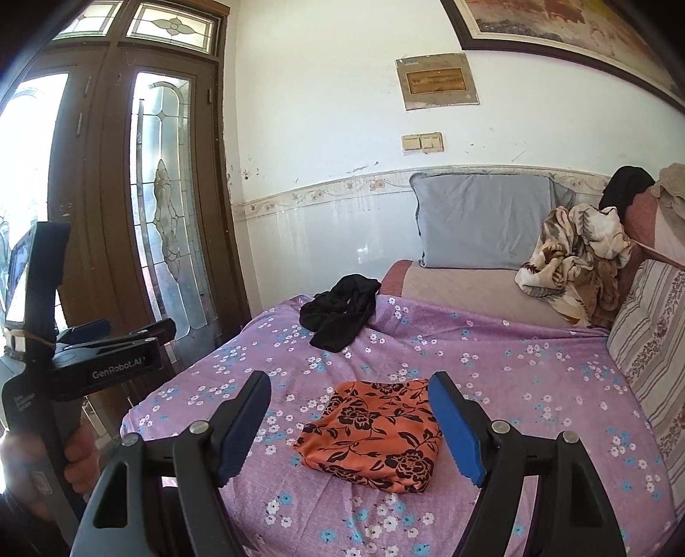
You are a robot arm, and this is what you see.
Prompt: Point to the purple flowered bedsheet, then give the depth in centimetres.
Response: (513,364), 61.9 centimeters

